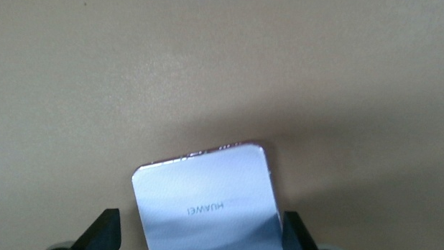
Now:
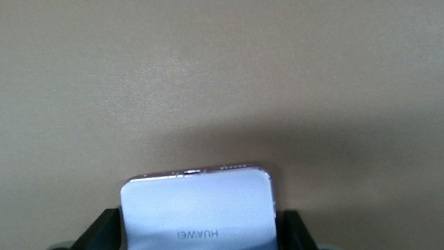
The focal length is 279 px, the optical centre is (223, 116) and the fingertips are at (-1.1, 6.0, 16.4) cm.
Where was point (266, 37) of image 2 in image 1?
[251, 28]
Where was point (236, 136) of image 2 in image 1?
[231, 119]
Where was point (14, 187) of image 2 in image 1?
[34, 180]
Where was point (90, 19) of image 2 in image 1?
[89, 22]
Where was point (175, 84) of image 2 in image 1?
[171, 76]
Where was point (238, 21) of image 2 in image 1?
[224, 15]
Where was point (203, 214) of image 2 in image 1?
[208, 189]
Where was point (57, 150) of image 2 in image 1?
[69, 144]
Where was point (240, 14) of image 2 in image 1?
[226, 8]
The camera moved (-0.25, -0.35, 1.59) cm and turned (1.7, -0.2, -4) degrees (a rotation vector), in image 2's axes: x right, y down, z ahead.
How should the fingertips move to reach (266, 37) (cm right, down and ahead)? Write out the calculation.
Same point in image 1: (251, 28)
Lens distortion: small
With the camera's turn undone = (251, 28) rotated by (-1.7, 0.2, 4) degrees = (257, 39)
Shift in x = 257 − 266 = -9 px, too small to triangulate
Depth by eye ≈ 14.8 cm
Right of the camera = (x − centre x) × depth ÷ focal length = (266 − 223) × 14.8 ÷ 279 = 2.3 cm
Down from the camera = (y − centre y) × depth ÷ focal length = (37 − 116) × 14.8 ÷ 279 = -4.2 cm
Offset = (right, down, depth) − fingertips = (2.3, -4.2, 14.8) − (-1.1, 6.0, 16.4) = (3.4, -10.2, -1.6) cm
If I closed now, would that point be between the fingertips? no
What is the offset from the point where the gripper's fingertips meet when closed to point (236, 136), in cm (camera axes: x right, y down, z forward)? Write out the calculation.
Same point in image 1: (231, 119)
Lens distortion: small
With the camera's turn undone = (231, 119) rotated by (-1.7, 0.2, 4) degrees = (231, 128)
Shift in y = 128 − 136 = -8 px, too small to triangulate
Depth by eye ≈ 15.0 cm
Right of the camera = (x − centre x) × depth ÷ focal length = (236 − 223) × 15.0 ÷ 279 = 0.7 cm
Down from the camera = (y − centre y) × depth ÷ focal length = (136 − 116) × 15.0 ÷ 279 = 1.1 cm
Offset = (right, down, depth) − fingertips = (0.7, 1.1, 15.0) − (-1.1, 6.0, 16.4) = (1.8, -4.9, -1.4) cm
If I closed now, would that point be between the fingertips? no
